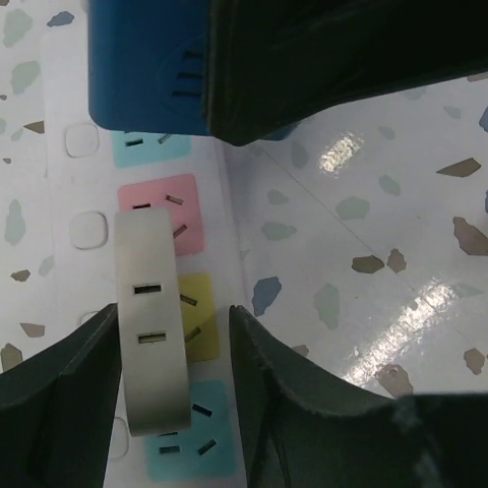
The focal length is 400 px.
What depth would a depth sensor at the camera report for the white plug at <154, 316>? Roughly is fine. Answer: Somewhere near 11 centimeters.
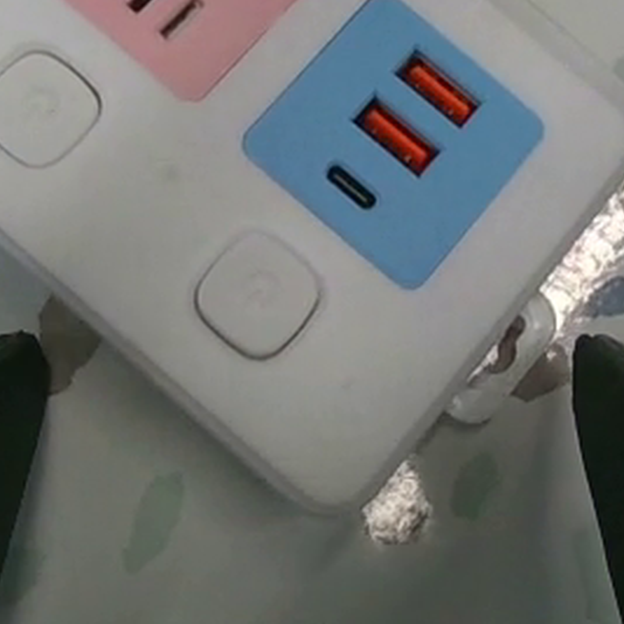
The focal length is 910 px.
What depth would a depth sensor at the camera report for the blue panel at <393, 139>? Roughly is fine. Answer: Somewhere near 14 centimeters.
